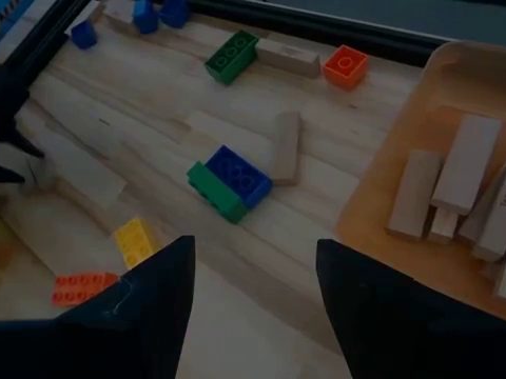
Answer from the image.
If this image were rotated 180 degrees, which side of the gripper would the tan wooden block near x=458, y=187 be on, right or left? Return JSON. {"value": "left"}
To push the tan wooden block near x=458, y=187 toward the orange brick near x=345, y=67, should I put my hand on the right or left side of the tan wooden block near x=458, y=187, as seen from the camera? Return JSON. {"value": "right"}
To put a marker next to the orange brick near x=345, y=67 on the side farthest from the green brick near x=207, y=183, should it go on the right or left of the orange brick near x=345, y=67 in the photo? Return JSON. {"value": "right"}
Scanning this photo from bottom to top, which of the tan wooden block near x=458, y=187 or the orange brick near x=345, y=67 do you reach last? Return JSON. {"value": "the orange brick"}
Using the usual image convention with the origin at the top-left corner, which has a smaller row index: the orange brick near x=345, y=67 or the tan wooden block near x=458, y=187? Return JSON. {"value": "the orange brick"}
